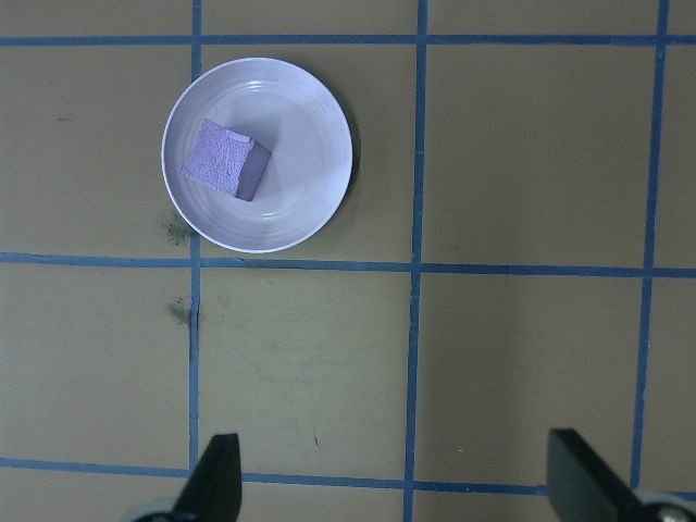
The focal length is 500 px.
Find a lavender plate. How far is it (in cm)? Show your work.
Pixel: (314, 162)
Edges: (257, 58), (257, 252)
Span in pixels = 252 - 58 = 194 px
Real span ≈ 19.8 cm
Depth = focal length * real span / span in pixels = 500 * 19.8 / 194 = 51.0 cm
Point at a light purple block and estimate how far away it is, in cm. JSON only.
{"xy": [226, 160], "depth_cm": 47.7}
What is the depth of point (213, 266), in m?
0.549
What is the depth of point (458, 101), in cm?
52.5
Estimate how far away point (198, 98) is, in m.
0.522
